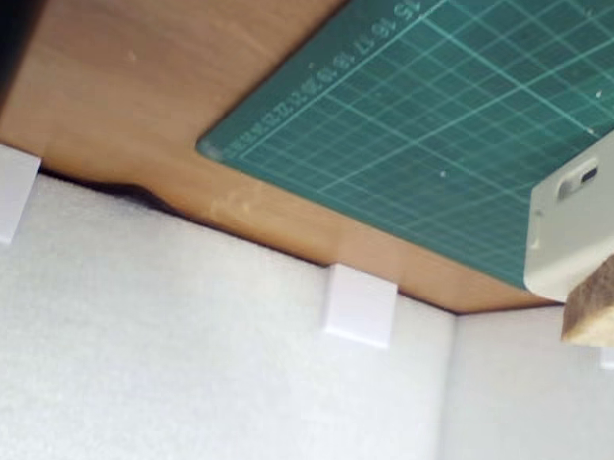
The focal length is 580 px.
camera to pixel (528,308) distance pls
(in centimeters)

I'd estimate 58.3 cm.

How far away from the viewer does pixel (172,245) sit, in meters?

It's about 0.505 m away.

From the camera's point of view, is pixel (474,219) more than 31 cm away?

yes

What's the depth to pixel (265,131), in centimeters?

35.3 cm, roughly.

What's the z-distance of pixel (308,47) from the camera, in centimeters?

About 27.6 cm from the camera.

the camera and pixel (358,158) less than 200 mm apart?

no

